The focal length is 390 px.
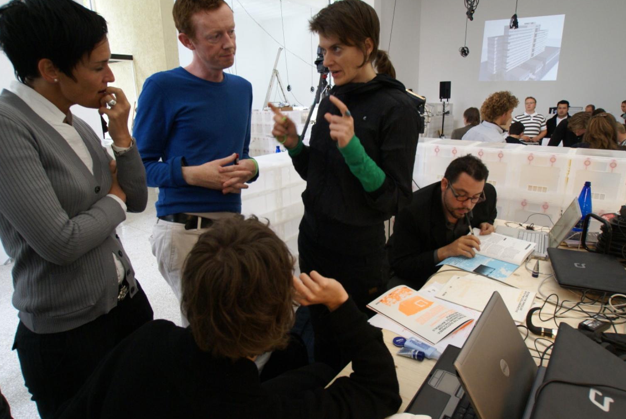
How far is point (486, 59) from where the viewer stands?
7.32 metres

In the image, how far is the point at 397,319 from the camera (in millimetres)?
1168

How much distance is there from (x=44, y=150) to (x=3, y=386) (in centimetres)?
168

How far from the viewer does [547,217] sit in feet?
8.22

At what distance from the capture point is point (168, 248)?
1392 millimetres

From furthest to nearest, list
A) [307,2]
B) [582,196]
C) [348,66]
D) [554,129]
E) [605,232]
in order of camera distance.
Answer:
[307,2] > [554,129] > [582,196] > [605,232] > [348,66]

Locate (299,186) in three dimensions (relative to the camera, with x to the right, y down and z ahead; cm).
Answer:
(-10, -17, 280)

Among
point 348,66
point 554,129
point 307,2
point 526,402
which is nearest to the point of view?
point 526,402

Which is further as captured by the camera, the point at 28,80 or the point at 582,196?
the point at 582,196

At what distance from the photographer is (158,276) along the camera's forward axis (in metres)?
3.02

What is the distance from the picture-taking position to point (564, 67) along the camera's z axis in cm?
663

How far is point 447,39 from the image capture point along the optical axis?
7647mm

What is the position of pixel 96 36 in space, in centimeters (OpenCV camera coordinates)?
(-50, -40, 91)

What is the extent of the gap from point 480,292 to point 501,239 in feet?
1.92

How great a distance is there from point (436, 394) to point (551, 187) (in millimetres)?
2090

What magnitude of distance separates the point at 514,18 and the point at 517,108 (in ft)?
7.48

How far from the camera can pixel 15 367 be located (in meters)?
2.06

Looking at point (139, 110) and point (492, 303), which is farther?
point (139, 110)

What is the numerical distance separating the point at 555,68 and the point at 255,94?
24.2 ft

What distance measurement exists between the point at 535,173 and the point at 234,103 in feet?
6.69

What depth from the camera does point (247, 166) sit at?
1.40m

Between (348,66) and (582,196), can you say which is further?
(582,196)

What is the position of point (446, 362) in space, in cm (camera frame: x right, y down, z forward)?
(34, 39, 96)
